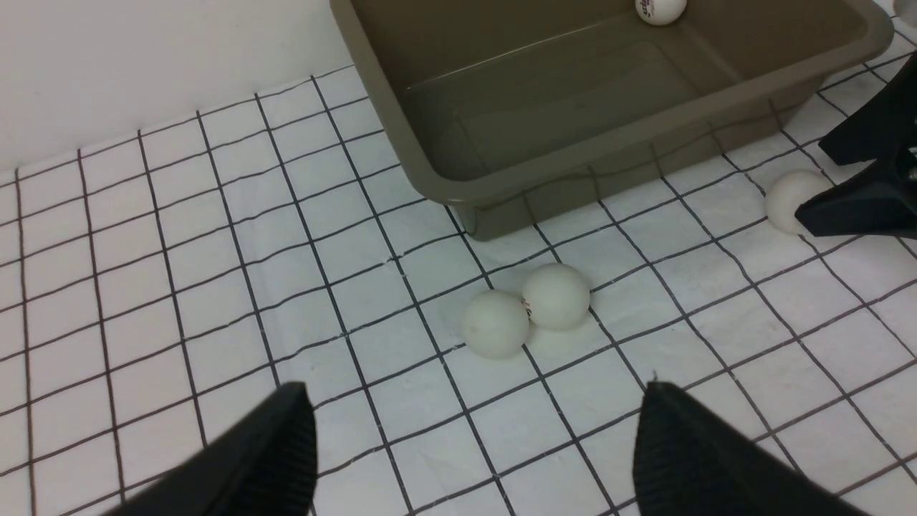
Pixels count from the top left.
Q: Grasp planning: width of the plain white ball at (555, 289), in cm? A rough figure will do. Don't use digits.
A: four centimetres
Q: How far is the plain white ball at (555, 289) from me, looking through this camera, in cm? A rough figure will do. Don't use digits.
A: thirty-seven centimetres
